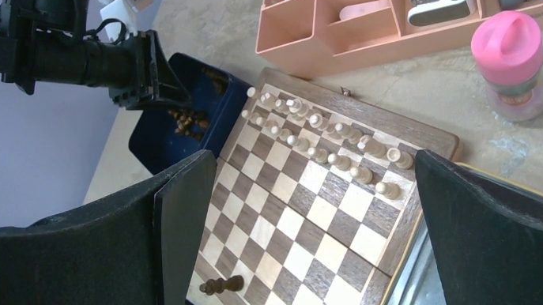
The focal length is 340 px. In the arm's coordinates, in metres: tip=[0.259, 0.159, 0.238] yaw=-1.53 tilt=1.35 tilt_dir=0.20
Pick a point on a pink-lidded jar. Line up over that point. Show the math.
Pink-lidded jar: pixel (507, 51)
Going straight down, the gripper lands at: (450, 215)
Gap right in the image: about 0.079 m
Gap up in the image: about 0.080 m
Image right, in the arm's axes = (cos(yaw), sin(yaw)) = (cos(-1.53), sin(-1.53)) = (0.041, -0.999)
Image up, in the arm's axes = (-sin(yaw), cos(yaw)) = (0.999, 0.041)
Move = gap right * image right + gap up * image up = 0.079 * (0.041, -0.999) + 0.080 * (0.999, 0.041) = (0.083, -0.076) m
New position = tip + move = (0.259, 0.159) + (0.083, -0.076) = (0.342, 0.083) m
Distance to move = sqrt(0.083^2 + (-0.076)^2) = 0.113 m
Lined up before moving (within 0.02 m)? 0.113 >= 0.02, so no
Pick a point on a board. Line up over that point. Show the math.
Board: pixel (305, 233)
Going straight down, the gripper lands at: (450, 215)
Gap right in the image: about -0.149 m
Gap up in the image: about -0.011 m
Image right, in the arm's axes = (cos(yaw), sin(yaw)) = (cos(-1.53), sin(-1.53)) = (0.041, -0.999)
Image up, in the arm's axes = (-sin(yaw), cos(yaw)) = (0.999, 0.041)
Move = gap right * image right + gap up * image up = -0.149 * (0.041, -0.999) + (-0.011) * (0.999, 0.041) = (-0.017, 0.148) m
New position = tip + move = (0.259, 0.159) + (-0.017, 0.148) = (0.242, 0.307) m
Distance to move = sqrt((-0.017)^2 + 0.148^2) = 0.149 m
Lined up before moving (within 0.02 m)? 0.149 >= 0.02, so no
